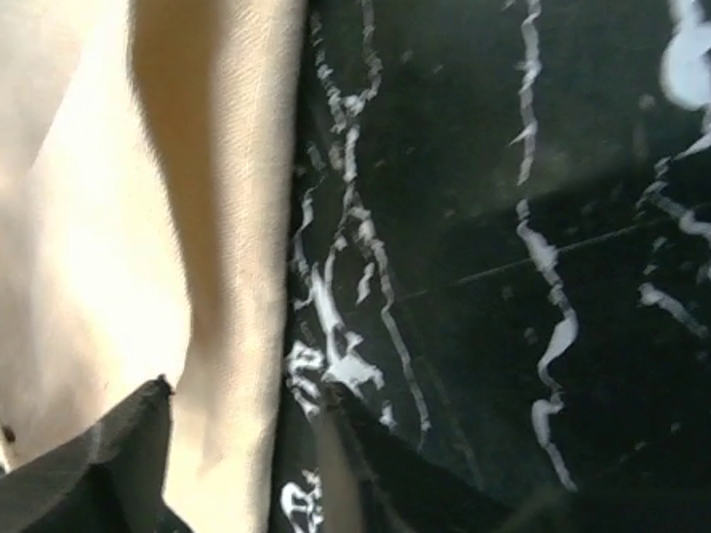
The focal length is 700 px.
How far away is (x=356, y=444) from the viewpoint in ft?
0.337

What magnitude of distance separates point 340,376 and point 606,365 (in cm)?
7.9

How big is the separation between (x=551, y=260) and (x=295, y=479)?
0.136m

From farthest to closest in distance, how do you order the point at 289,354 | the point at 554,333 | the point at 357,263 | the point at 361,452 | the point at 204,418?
the point at 204,418 → the point at 289,354 → the point at 357,263 → the point at 554,333 → the point at 361,452

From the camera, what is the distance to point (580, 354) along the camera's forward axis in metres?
0.130

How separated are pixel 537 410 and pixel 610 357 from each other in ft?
0.073

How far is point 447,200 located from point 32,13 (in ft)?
0.592

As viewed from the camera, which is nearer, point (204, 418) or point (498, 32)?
point (498, 32)

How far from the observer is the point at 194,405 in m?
0.231

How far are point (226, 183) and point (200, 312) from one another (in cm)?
4.8

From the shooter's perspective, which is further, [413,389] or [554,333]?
[413,389]

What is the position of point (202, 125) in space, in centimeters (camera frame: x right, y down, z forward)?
(-3.8, -3.5, 17.0)

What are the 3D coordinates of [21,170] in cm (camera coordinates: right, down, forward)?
(-15.2, -4.4, 30.4)

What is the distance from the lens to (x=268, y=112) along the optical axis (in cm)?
15.7

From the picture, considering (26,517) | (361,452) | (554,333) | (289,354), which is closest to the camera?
(26,517)

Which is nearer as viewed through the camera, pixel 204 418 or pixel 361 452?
pixel 361 452

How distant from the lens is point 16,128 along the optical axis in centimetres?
28.9

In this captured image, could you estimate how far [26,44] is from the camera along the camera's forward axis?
9.83 inches

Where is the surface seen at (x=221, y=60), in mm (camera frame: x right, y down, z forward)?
(-31, -47, 160)

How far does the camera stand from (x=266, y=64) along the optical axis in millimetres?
152

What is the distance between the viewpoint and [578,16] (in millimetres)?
109

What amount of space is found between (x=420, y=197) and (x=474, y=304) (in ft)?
0.080

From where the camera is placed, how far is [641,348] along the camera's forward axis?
120 millimetres
